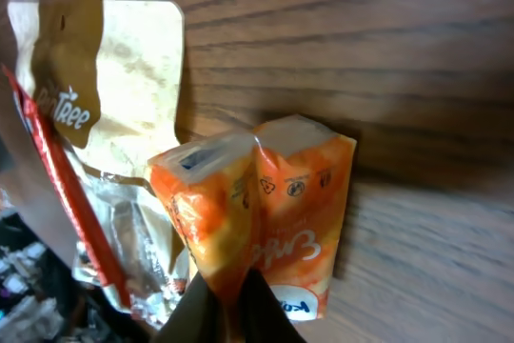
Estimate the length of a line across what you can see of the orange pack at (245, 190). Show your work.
Physical size: about 4.8 cm
Edges: (224, 301), (258, 126)
Apparent size = sqrt((258 - 224)^2 + (301 - 126)^2) = 178 px
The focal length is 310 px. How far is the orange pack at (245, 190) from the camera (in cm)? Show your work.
Depth = focal length * physical size / apparent size = 310 * 4.8 / 178 = 8.4 cm
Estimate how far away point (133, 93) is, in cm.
12.3
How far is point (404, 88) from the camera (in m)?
0.07
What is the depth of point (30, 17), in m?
0.18
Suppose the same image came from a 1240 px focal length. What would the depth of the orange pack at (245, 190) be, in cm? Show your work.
Depth = focal length * physical size / apparent size = 1240 * 4.8 / 178 = 33.4 cm
